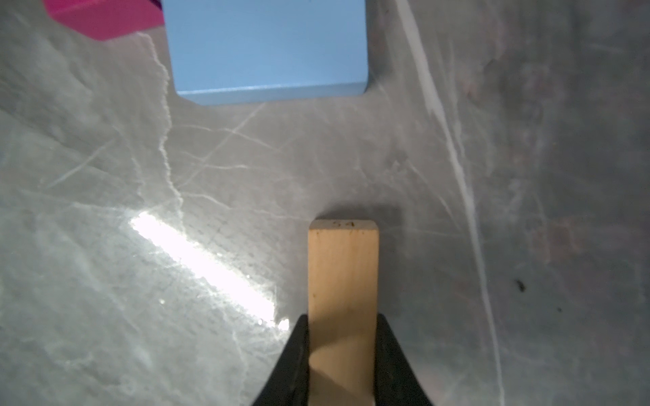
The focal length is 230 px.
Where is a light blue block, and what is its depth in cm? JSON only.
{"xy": [251, 51], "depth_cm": 6.9}
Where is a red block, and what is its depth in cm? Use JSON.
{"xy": [102, 19], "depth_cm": 7.2}
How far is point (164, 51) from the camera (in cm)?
8.3
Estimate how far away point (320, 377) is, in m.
0.079
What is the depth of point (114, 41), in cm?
8.3
